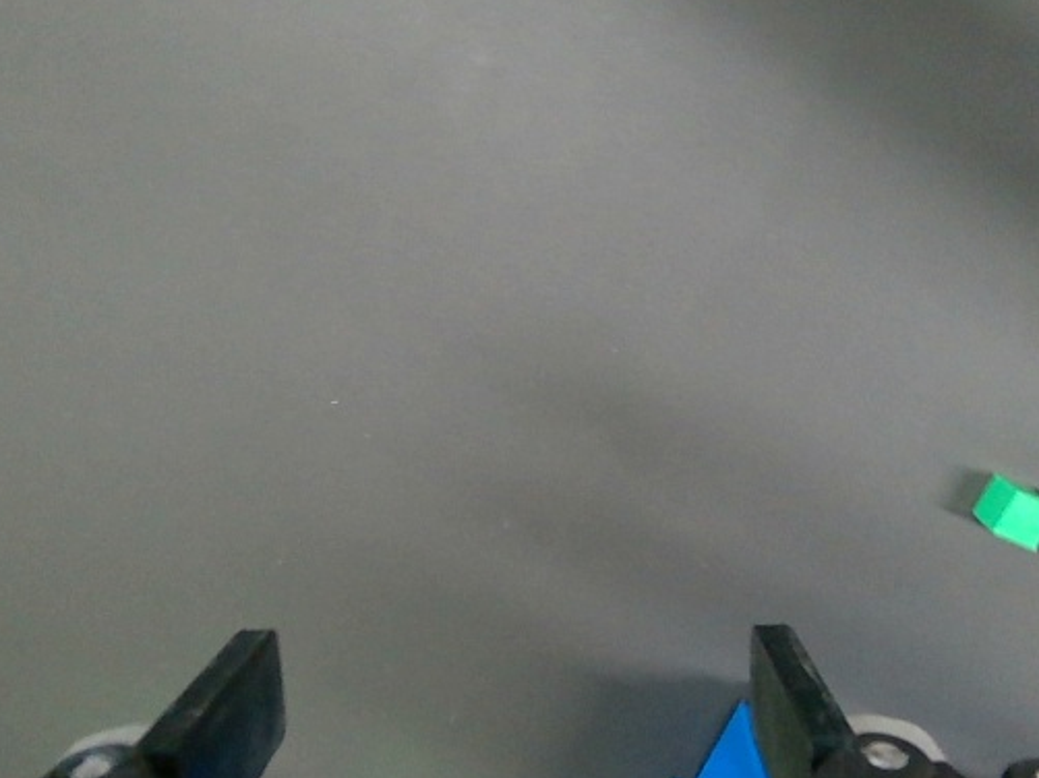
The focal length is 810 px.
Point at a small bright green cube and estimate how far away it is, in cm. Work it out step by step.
Pixel: (1011, 512)
Edge pixels: (1004, 538), (1028, 490)
Apparent size = √((1028 − 1004)² + (538 − 490)²) = 54 px
True size ≈ 4.0 cm
Depth = focal length × true size ÷ apparent size = 810 × 4.0 ÷ 54 = 60.0 cm
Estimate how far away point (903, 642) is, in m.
0.643
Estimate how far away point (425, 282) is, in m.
0.578
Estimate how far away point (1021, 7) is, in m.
0.519
